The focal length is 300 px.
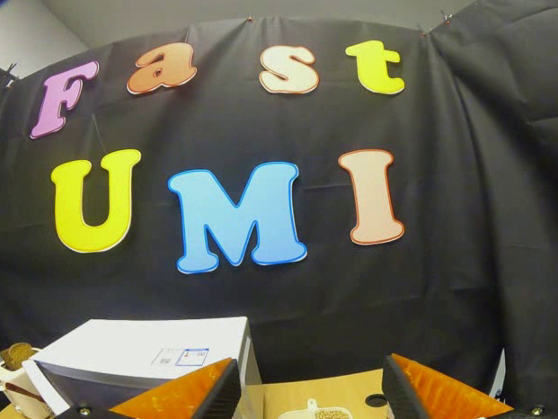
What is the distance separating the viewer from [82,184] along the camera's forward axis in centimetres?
69.7

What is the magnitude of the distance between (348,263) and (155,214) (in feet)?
1.820

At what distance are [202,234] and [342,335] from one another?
0.515 meters

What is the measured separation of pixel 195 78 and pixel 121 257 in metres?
0.638

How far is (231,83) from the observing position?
808mm

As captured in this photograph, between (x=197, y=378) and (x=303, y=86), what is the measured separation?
0.893 meters

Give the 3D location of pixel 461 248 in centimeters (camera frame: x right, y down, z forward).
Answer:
(54.4, 12.1, 72.8)

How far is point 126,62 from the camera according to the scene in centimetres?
76.3

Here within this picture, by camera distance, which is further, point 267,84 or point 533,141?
point 267,84

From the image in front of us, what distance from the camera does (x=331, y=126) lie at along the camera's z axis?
81.3cm

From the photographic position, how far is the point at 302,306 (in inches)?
29.38

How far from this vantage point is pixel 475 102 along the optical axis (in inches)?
26.60

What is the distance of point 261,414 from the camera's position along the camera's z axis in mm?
435

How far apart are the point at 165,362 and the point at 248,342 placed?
0.199 m

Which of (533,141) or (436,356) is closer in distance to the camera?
(533,141)

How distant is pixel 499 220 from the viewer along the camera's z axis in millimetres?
598

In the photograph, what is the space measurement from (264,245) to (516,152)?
0.749m

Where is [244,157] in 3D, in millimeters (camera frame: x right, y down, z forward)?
(-96, -164, 785)

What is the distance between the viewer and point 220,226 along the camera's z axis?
29.90 inches

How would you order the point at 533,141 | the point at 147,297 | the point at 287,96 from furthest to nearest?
the point at 287,96
the point at 147,297
the point at 533,141

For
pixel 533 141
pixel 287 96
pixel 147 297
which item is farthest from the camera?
pixel 287 96

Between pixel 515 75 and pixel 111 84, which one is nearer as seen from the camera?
pixel 515 75

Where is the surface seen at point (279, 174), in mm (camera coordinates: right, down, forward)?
(-1, -108, 787)
